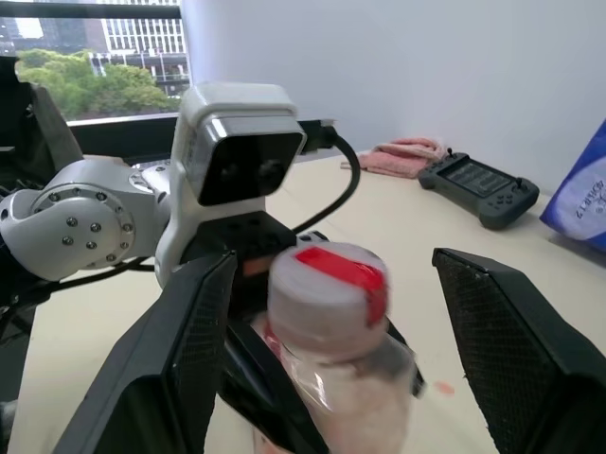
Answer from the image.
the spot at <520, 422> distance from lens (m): 0.066
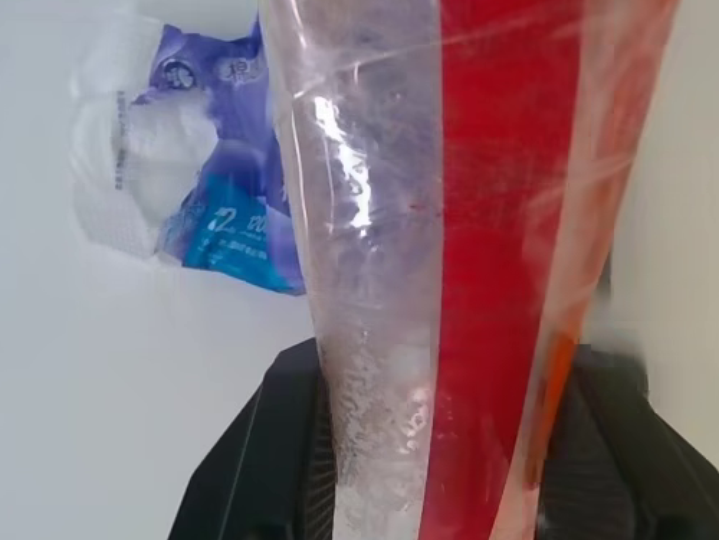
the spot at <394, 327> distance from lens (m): 0.072
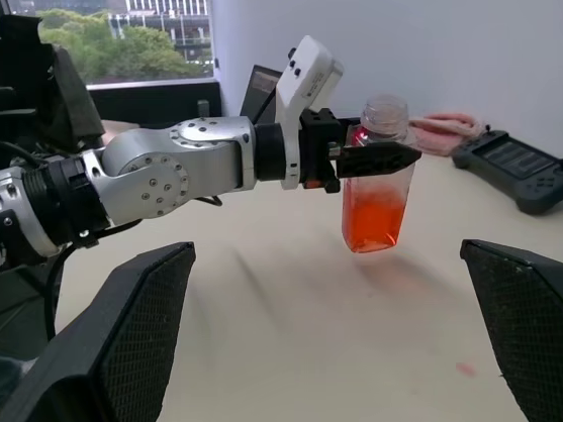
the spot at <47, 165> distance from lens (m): 0.292
